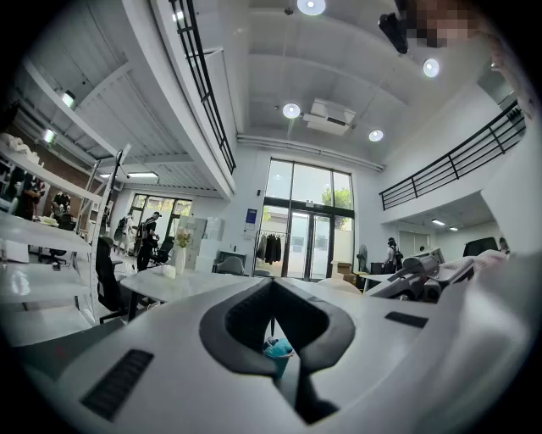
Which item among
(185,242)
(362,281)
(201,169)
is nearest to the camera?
(185,242)

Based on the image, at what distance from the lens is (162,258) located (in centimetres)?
307.7

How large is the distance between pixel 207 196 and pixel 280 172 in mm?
2817

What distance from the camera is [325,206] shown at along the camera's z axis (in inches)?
178.78

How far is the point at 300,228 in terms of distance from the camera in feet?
14.340

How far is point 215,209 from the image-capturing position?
13.157 feet

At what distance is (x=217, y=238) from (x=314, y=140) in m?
5.073

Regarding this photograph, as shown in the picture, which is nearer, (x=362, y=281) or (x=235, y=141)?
(x=362, y=281)

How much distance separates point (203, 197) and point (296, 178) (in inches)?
136.63

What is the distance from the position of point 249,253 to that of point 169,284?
321.9 cm

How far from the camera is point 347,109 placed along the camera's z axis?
2.943 metres

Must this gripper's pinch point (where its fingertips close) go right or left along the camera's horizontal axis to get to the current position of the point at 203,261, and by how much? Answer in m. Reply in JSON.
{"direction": "left", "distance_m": 1.828}

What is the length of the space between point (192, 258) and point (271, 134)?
5.214 meters

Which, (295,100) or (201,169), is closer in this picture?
(201,169)

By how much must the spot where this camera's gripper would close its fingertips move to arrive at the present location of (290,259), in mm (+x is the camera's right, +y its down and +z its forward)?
(609, 1362, 4002)

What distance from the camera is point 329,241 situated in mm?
4334

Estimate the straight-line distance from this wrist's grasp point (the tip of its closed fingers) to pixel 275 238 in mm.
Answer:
3626

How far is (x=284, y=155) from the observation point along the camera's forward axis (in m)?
4.697

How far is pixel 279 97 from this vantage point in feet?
11.136

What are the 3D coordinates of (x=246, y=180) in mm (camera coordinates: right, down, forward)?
(-858, -1267, 4341)

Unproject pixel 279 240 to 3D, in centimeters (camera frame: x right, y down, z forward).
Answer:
(24.5, 67.2, 367.8)

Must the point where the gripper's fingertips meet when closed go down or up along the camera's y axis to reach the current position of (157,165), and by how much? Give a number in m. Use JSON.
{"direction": "up", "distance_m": 1.437}

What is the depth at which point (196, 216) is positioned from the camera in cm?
390.0

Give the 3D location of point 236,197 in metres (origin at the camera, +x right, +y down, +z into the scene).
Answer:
(-1.159, -0.673, 4.168)

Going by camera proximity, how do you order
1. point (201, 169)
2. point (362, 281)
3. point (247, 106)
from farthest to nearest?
point (247, 106), point (362, 281), point (201, 169)

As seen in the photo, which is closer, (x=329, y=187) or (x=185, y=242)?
(x=185, y=242)

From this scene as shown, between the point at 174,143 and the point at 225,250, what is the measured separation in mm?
3068
